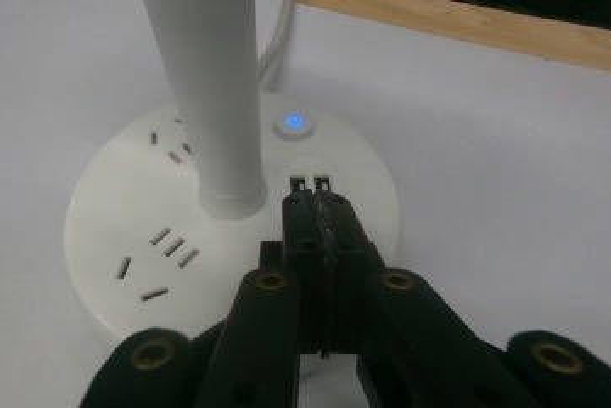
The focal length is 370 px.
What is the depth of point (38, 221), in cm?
15.8
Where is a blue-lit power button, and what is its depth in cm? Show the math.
Location: (296, 123)
Endpoints: (275, 125), (314, 125)
Size in the image = 314 - 275 = 39 px
Physical size ≈ 1.5 cm
Distance = focal length * physical size / size in the image = 370 * 1.5 / 39 = 14.2 cm
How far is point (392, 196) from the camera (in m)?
0.13
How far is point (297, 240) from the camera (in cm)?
8.1
